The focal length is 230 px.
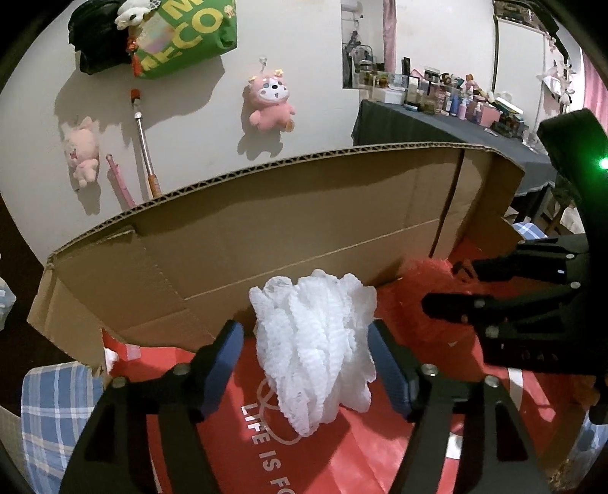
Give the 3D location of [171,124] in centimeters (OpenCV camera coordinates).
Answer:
(-49.5, -52.1, 65.0)

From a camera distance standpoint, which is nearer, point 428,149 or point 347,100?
point 428,149

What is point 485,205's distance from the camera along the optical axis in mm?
181

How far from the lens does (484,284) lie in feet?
0.475

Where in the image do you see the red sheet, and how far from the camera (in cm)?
(342, 456), 11.9 cm

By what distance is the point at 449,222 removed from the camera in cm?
18.3

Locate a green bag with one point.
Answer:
[186,34]

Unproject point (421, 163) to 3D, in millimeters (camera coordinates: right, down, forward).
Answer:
(74, -63, 125)

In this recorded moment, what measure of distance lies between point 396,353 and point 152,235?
11.9 centimetres

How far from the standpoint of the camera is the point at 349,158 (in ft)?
0.351

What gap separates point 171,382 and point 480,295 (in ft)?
0.509

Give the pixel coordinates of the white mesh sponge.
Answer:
(315,346)

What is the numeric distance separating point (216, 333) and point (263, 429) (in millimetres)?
81

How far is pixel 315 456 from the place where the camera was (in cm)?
12.0

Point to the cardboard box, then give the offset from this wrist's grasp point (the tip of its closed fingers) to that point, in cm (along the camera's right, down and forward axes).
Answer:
(265, 236), offset (-2.0, -4.9, -0.9)

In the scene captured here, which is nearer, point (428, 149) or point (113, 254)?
point (113, 254)

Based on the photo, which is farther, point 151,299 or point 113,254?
point 151,299

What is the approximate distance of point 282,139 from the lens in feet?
2.894

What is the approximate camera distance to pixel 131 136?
0.598m

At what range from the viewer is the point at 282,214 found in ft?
0.381

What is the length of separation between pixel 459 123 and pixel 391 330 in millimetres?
998
